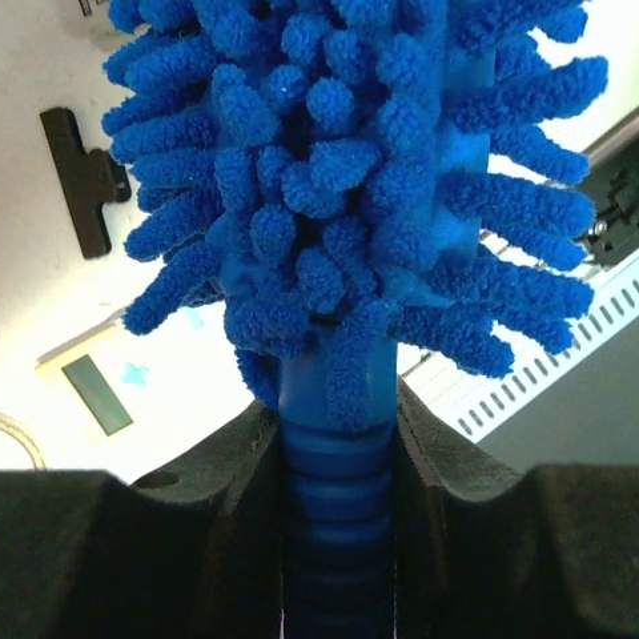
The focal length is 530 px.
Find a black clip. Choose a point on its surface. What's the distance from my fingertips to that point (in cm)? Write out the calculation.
Where the fingertips would meet: at (337, 381), depth ≈ 14.9 cm
Black clip: at (93, 180), depth ≈ 34.7 cm
Forward = object depth − fingertip depth = 34.7 − 14.9 = 19.8 cm
Right of the fingertips ≈ -16.5 cm
Down from the fingertips ≈ -11.0 cm
Distance = √(forward² + right² + down²) = √(19.8² + (-16.5)² + (-11.0)²) = 28.0 cm
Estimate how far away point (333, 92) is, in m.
0.082
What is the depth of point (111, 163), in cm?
34.2
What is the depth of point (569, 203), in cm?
8.4
